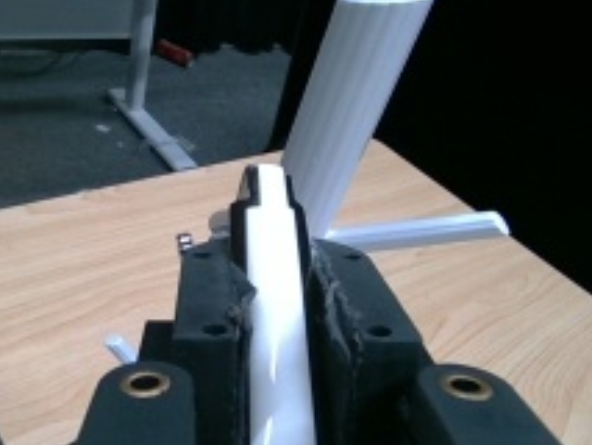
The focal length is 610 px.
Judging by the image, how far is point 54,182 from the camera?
148.5cm

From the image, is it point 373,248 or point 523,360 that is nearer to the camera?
point 373,248

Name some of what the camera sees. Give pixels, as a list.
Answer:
- white ring (276,340)

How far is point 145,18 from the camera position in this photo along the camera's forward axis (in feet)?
5.436

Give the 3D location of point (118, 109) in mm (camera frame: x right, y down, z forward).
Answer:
(-556, -352, 1849)

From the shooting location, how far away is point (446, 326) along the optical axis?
0.468 meters

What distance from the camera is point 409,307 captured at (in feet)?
1.551

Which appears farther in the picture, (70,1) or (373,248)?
(70,1)

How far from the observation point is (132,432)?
5.9cm

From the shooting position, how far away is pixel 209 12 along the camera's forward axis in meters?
2.370

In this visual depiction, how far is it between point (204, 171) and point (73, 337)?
229 mm

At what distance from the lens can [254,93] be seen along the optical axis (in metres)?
2.267

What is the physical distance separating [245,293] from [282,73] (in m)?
2.461

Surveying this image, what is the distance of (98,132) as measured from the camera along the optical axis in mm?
1723

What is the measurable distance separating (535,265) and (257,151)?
4.663 feet

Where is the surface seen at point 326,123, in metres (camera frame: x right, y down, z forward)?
(0.007, -0.024, 0.150)

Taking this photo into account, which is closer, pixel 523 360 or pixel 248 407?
pixel 248 407
